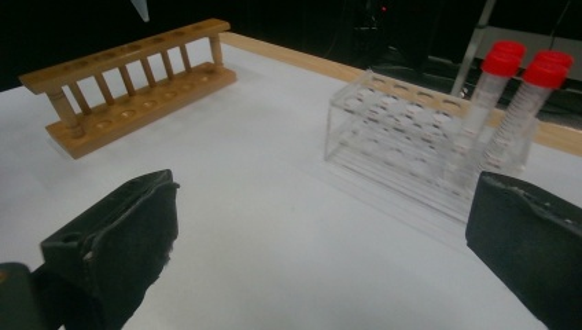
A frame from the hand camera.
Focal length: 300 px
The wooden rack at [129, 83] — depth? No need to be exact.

Roughly 0.38 meters.

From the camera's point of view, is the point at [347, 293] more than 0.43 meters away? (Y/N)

N.

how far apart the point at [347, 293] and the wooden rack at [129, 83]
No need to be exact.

Roughly 0.36 meters.

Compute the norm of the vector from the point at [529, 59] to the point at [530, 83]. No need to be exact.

Roughly 1.52 meters.

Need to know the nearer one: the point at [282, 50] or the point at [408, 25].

The point at [282, 50].

